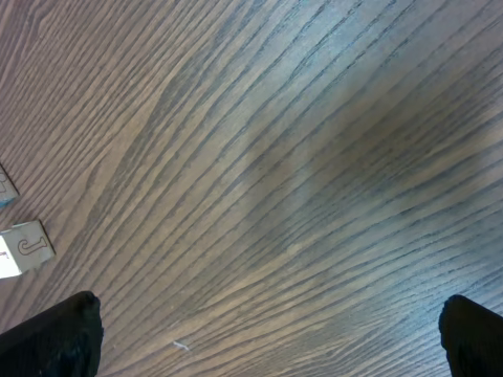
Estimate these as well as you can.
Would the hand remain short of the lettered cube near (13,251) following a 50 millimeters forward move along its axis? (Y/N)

Y

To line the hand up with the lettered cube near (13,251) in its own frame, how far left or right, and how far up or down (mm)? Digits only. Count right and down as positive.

(-184, 66)

